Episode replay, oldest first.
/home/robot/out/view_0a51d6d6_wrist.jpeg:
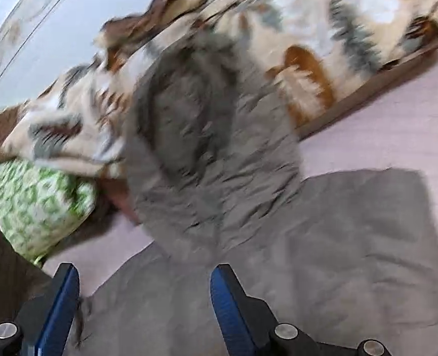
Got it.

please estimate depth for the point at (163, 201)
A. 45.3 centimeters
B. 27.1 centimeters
A

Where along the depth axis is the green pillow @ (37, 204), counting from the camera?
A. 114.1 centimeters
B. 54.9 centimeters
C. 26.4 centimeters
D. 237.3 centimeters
B

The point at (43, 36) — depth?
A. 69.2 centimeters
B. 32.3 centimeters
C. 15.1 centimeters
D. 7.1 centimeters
A

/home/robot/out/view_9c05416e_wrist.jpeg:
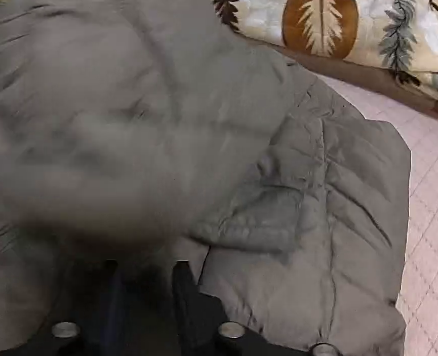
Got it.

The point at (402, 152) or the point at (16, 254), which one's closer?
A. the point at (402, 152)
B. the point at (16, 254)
B

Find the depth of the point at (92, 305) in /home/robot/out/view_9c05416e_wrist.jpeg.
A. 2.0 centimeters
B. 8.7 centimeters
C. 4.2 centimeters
B

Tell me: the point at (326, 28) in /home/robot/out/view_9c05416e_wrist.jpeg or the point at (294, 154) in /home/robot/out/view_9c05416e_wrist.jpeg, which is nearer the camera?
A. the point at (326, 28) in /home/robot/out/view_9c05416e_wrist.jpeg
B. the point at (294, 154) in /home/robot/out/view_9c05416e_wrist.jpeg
B

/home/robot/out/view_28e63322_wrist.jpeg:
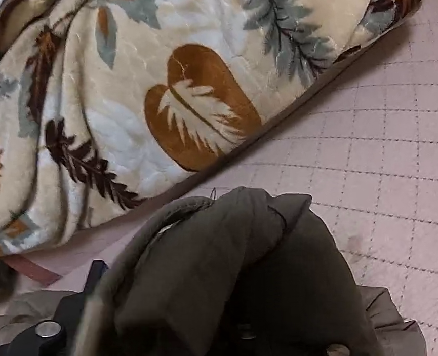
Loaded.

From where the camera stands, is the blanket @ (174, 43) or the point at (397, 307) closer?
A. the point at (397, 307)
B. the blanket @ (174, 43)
A

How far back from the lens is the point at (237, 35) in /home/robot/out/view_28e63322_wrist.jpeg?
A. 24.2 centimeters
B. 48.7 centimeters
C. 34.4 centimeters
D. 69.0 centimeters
A

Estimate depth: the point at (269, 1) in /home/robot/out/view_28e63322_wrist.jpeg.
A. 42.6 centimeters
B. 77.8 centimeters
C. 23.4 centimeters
C

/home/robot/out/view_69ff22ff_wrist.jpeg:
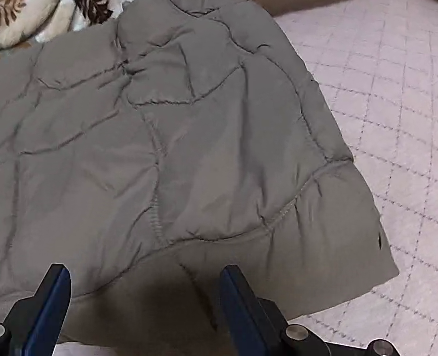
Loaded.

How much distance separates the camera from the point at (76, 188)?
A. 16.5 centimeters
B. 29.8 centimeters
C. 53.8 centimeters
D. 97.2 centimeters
A

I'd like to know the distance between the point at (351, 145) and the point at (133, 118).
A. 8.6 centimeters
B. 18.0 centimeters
B

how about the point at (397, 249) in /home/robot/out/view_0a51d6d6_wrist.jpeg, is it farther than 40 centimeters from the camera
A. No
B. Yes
A

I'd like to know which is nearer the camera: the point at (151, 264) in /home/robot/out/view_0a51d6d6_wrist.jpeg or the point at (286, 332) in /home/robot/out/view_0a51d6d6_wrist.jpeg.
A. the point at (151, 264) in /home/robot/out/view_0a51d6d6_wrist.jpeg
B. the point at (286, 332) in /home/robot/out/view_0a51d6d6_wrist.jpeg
B

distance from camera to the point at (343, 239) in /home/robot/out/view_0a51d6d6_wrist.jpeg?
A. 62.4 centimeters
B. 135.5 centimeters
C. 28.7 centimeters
C

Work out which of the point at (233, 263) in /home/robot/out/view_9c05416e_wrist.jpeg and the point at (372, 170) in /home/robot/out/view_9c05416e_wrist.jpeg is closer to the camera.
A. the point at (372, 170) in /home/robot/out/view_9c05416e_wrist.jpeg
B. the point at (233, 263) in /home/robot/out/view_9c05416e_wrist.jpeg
B

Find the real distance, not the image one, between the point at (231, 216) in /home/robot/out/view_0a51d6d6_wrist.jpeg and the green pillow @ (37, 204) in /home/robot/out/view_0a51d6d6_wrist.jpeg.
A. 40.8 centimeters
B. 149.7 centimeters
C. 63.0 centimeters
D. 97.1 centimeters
A

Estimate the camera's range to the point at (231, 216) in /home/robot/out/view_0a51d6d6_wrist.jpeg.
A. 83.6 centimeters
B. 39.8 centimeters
B

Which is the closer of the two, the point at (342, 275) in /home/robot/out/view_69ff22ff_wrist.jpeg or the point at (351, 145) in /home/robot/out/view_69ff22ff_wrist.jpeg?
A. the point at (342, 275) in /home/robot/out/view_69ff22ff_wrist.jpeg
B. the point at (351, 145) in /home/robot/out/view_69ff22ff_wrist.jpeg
A

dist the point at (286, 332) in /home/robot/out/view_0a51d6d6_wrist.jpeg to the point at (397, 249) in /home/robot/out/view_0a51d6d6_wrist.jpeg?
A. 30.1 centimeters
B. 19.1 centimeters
B

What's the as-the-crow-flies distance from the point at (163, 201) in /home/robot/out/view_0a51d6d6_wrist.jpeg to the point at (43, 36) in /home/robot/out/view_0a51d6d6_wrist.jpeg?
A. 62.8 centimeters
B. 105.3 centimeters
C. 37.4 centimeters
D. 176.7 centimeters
A

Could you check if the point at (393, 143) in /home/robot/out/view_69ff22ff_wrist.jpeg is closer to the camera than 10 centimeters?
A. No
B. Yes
A

